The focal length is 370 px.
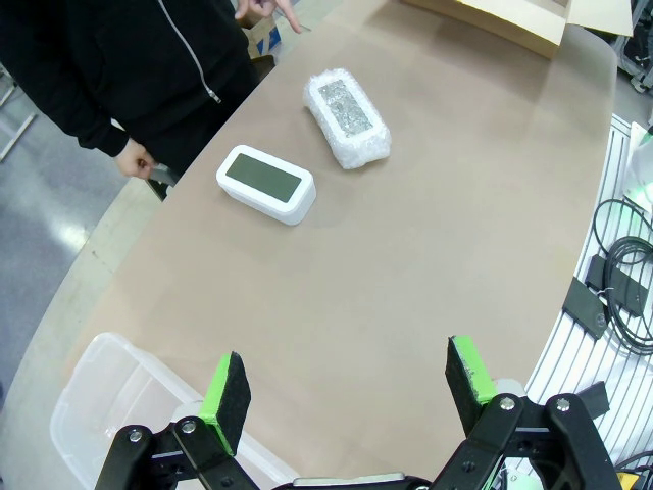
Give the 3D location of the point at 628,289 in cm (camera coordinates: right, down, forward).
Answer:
(57.4, 7.5, 53.0)

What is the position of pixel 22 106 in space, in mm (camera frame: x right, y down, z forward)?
(-2449, -1157, 2093)

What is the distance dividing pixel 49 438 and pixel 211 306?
67.25 inches

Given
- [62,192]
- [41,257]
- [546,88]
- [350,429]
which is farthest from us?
[62,192]

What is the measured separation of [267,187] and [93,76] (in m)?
0.369

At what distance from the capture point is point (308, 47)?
2.062 ft

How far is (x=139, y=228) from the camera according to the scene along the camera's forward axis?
1.559 metres

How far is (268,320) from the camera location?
0.479 meters

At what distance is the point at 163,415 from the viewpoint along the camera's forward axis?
454 mm

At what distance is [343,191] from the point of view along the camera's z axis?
0.523m

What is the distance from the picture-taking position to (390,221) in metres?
0.500

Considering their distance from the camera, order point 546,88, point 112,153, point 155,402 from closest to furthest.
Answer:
point 155,402, point 546,88, point 112,153

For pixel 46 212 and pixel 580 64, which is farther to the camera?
pixel 46 212

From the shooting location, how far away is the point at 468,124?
53.2 centimetres

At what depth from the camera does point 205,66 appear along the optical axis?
599 millimetres

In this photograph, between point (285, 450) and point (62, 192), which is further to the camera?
point (62, 192)

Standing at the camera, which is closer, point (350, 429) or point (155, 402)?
point (350, 429)

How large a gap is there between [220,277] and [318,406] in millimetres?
222

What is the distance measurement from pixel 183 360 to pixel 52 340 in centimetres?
156.1

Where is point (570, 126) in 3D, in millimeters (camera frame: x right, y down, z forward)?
(421, -212, 510)

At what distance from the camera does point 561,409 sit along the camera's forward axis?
3.48 inches

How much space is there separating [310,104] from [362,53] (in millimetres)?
182

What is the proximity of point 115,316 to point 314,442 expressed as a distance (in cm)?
35.4
